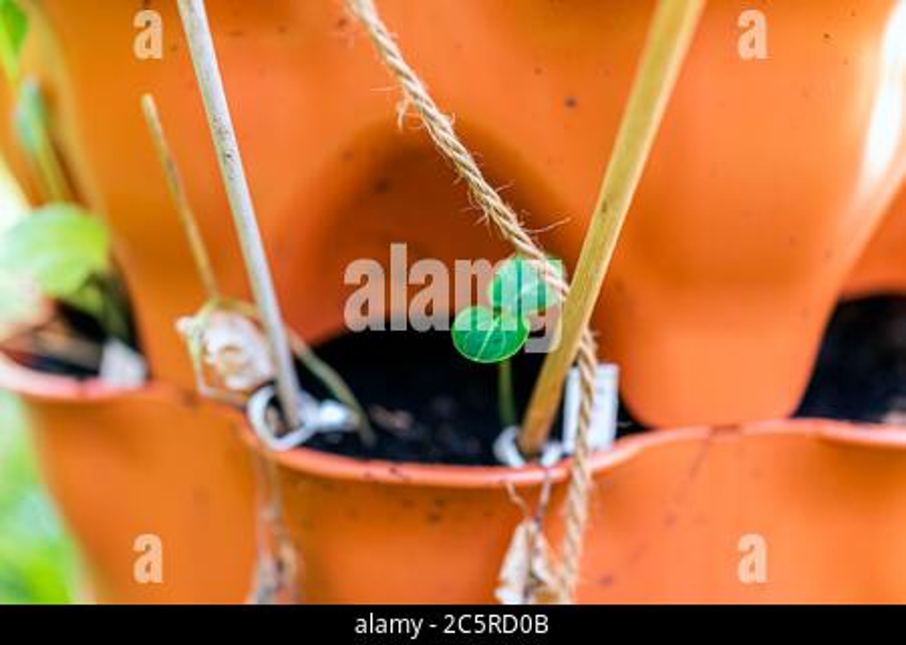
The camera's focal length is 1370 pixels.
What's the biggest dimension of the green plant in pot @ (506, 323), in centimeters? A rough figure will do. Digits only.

6

